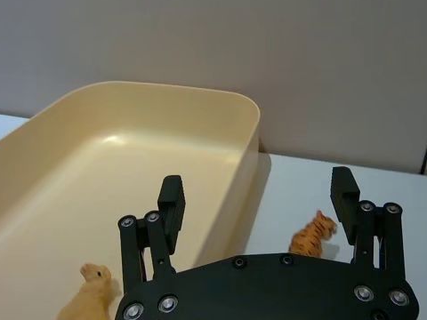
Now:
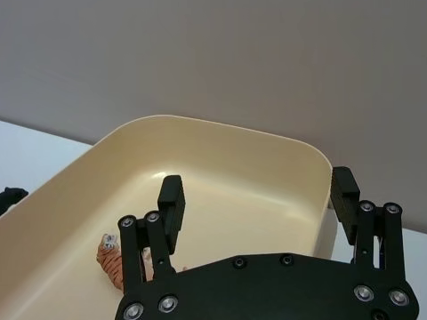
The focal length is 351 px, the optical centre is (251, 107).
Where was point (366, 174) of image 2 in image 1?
[292, 118]
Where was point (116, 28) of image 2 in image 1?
[58, 1]
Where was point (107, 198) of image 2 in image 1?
[60, 161]
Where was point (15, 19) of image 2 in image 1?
out of view
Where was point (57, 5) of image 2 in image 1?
out of view
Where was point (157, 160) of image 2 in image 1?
[106, 125]
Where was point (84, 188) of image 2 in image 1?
[37, 150]
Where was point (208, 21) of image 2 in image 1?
out of view
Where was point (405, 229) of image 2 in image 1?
[328, 163]
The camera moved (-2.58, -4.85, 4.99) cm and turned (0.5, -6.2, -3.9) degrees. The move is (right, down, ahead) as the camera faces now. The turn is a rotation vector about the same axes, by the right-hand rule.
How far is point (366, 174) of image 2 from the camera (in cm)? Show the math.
In image 1: (292, 118)
Lens distortion: small
Without the rotation = (292, 118) rotated by (-0.5, 6.2, 3.9) degrees = (330, 125)
Disparity in y = 125 - 174 = -49 px
Pixels from centre = 125 - 107 = 18 px
Depth = (focal length × move down - pixels from centre × move ahead) / disparity = (351 × (-4.85) - 18 × 4.99) / (-49) = (-1702.35 - 89.82) / (-49) = -1792.17 / (-49) = 36.6 cm
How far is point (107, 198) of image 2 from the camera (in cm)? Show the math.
In image 1: (60, 161)
Lens distortion: small
Without the rotation = (60, 161) rotated by (-0.5, 6.2, 3.9) degrees = (103, 150)
Disparity in y = 150 - 198 = -48 px
Pixels from centre = 150 - 107 = 43 px
Depth = (focal length × move down - pixels from centre × move ahead) / disparity = (351 × (-4.85) - 43 × 4.99) / (-48) = (-1702.35 - 214.57) / (-48) = -1916.92 / (-48) = 39.9 cm
